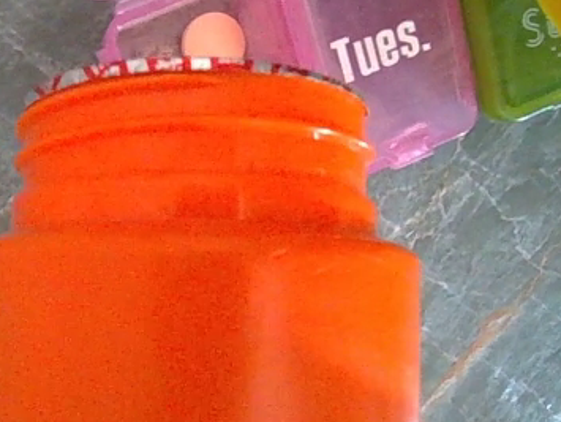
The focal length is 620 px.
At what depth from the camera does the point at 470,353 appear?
6.11 inches

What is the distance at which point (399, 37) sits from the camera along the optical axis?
10.7 centimetres

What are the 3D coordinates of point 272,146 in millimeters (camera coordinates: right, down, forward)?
(-1, -6, 62)

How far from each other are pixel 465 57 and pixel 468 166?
0.037 m

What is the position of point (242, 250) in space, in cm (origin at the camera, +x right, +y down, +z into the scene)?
(-0.3, 0.3, 5.4)

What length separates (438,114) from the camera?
112 mm

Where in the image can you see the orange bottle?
(192,361)

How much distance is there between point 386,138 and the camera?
11.0 cm

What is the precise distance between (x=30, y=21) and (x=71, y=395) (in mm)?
80

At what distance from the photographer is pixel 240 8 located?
0.342 ft

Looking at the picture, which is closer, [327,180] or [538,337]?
[327,180]

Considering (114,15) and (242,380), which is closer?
(242,380)

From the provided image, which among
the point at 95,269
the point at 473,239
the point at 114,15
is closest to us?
the point at 95,269

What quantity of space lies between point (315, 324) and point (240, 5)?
0.215ft

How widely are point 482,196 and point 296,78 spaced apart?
0.093 metres

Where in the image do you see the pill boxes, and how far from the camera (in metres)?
[372, 38], 0.105 metres

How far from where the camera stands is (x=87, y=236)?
5.4 centimetres

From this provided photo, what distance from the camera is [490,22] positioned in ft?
0.358

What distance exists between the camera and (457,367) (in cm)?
15.5
